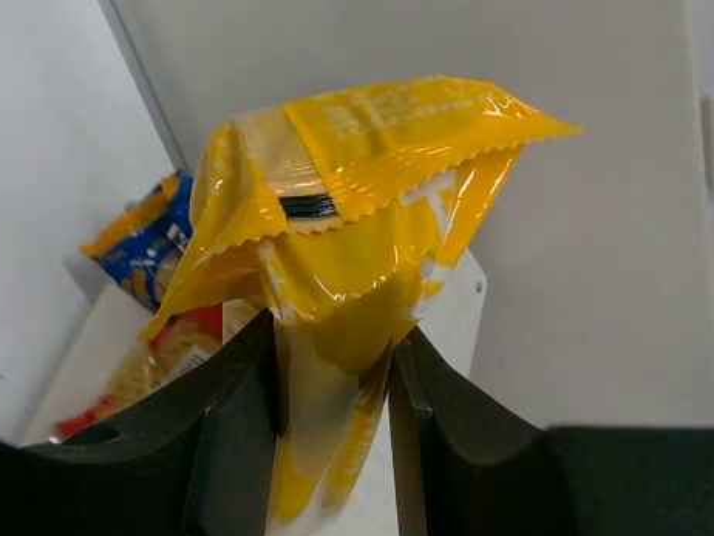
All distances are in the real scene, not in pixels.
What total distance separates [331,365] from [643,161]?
0.469m

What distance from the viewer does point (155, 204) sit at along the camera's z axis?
581 millimetres

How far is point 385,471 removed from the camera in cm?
45.6

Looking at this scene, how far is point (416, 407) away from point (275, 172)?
4.7 centimetres

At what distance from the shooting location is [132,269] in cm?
58.6

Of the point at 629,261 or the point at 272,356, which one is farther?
the point at 629,261

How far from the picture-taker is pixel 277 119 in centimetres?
11.3

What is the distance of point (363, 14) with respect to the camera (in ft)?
1.797

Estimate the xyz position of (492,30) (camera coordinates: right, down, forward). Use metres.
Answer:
(0.114, -0.200, 0.500)

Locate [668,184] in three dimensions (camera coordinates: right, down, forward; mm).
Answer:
(260, -70, 499)

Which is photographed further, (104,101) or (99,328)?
(104,101)

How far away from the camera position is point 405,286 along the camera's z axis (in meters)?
0.107

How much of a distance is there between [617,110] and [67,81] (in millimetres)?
535

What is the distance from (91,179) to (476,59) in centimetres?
41.7

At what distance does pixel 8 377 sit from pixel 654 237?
606mm

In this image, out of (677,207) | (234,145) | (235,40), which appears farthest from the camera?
(235,40)

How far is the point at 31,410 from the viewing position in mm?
591

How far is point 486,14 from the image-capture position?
0.495 metres

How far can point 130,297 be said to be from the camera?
1.996 ft

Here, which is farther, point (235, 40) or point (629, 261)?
point (235, 40)

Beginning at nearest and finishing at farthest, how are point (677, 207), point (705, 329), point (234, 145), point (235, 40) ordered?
point (234, 145)
point (677, 207)
point (705, 329)
point (235, 40)

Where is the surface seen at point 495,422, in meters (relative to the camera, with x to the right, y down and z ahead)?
(0.018, 0.020, 0.078)

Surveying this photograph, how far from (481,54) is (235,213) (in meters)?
0.466
